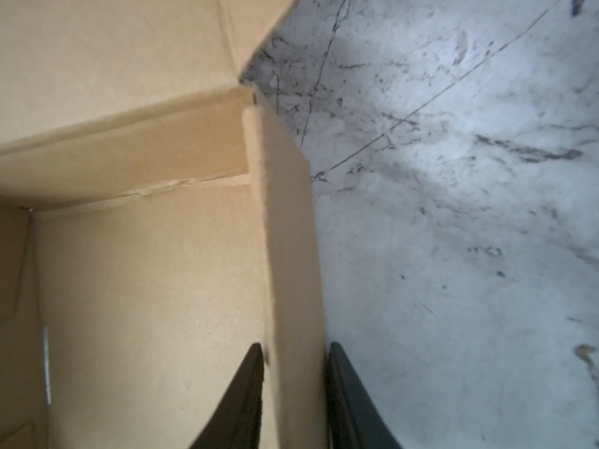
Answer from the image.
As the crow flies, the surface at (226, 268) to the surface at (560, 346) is 12 cm.
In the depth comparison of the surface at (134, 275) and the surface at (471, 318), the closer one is the surface at (471, 318).
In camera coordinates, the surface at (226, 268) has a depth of 11 cm.
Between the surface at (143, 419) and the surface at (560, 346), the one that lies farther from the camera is the surface at (143, 419).
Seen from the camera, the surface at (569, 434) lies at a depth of 8 cm.
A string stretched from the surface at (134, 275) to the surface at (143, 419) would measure 6 cm.
